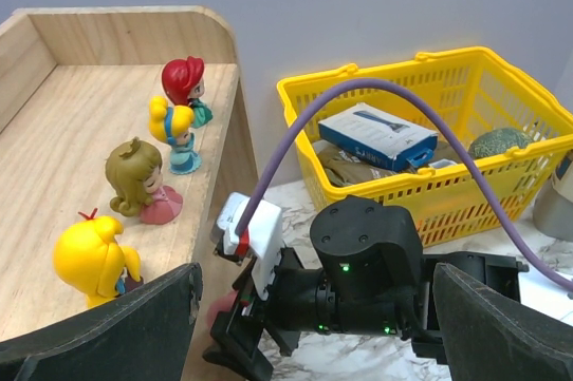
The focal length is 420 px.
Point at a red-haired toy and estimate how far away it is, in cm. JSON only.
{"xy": [181, 74], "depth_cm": 32.3}
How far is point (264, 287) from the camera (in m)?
0.35
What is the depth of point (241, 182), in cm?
54.8
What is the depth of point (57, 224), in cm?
27.8
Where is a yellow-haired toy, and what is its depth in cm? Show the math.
Location: (102, 268)
Endpoints: (59, 276), (118, 245)
Apparent span = sqrt((118 - 59)^2 + (276 - 245)^2) = 67 px
True span: about 3.1 cm
Depth = focal length * true span / apparent span = 420 * 3.1 / 67 = 19.4 cm
